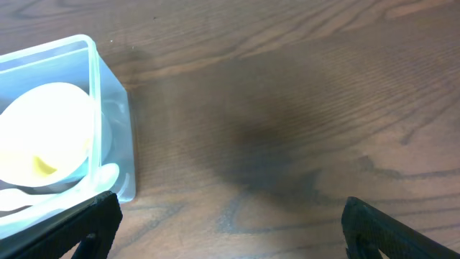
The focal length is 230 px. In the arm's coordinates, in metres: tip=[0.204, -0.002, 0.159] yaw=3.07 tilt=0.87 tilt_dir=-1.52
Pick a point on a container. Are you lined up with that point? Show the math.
Container: at (65, 60)
Going straight down, the gripper lands at: (250, 228)
Error right in the picture ≈ -0.201 m
Error up in the picture ≈ 0.171 m
Picture right, in the arm's axes = (cos(yaw), sin(yaw)) = (cos(3.07), sin(3.07)) = (-0.997, 0.072)
Picture up, in the arm's axes = (-sin(yaw), cos(yaw)) = (-0.072, -0.997)
Move = error right · picture right + error up · picture up = -0.201 · (-0.997, 0.072) + 0.171 · (-0.072, -0.997) = (0.188, -0.185) m
Goal = tip + move = (0.204, -0.002) + (0.188, -0.185) = (0.392, -0.187) m
Length of the move = √(0.188² + (-0.185)²) = 0.264 m
Lined up (within 0.02 m)? 0.264 ≥ 0.02, so no
